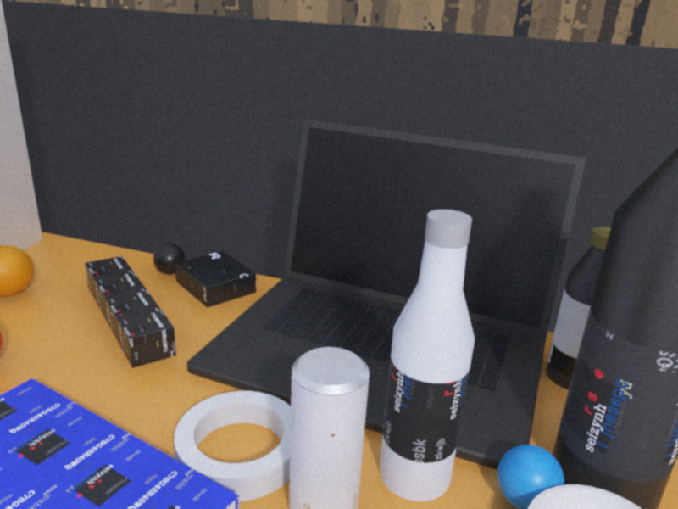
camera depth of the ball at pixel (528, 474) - 44.3 cm
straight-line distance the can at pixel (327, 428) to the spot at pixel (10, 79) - 68.4 cm
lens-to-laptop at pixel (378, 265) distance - 74.3 cm
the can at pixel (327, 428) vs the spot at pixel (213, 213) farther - the spot at pixel (213, 213)
